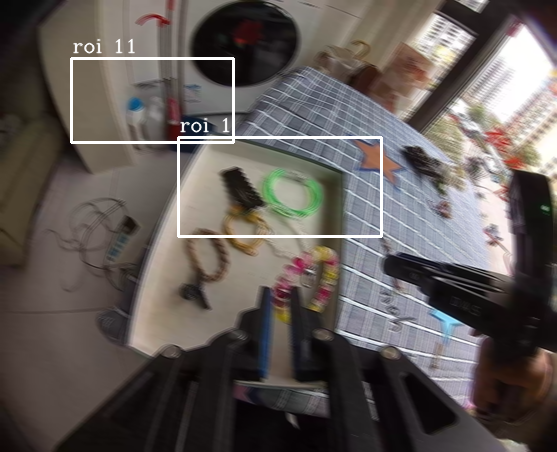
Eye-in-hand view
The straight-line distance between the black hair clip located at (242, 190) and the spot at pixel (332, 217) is 130mm.
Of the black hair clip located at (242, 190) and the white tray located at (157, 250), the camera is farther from the black hair clip.
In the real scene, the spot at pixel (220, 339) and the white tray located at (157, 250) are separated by 183mm, point to point.
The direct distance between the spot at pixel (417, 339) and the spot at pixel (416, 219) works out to 228mm.
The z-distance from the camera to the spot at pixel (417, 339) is 270mm.
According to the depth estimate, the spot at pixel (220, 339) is 68mm from the camera.
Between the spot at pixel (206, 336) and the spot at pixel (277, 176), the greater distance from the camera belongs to the spot at pixel (277, 176).
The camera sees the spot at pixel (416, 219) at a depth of 366mm.
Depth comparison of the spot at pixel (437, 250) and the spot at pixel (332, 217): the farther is the spot at pixel (437, 250).
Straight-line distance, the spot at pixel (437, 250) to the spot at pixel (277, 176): 352mm.
